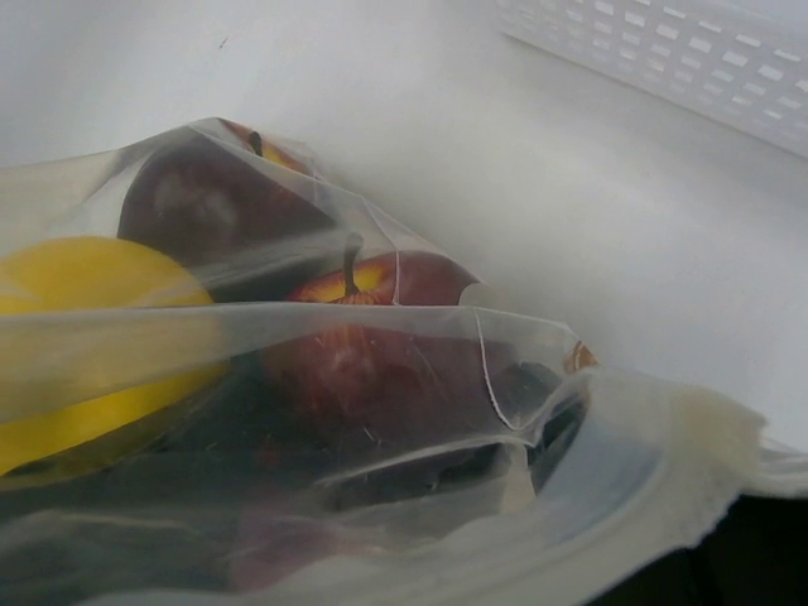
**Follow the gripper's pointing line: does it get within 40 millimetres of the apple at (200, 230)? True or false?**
False

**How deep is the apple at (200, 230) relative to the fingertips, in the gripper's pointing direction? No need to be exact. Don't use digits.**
Fifty-five millimetres

